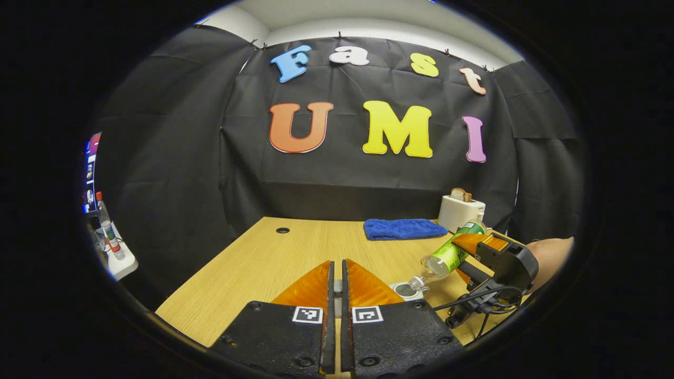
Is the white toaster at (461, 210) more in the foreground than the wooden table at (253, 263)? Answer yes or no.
no
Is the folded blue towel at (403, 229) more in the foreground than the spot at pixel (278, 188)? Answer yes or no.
yes
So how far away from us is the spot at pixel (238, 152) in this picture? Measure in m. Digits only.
0.684
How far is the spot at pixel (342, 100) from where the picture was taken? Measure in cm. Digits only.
70.1
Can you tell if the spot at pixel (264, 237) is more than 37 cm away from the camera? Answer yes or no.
yes
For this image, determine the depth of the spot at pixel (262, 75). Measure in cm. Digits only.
67.9
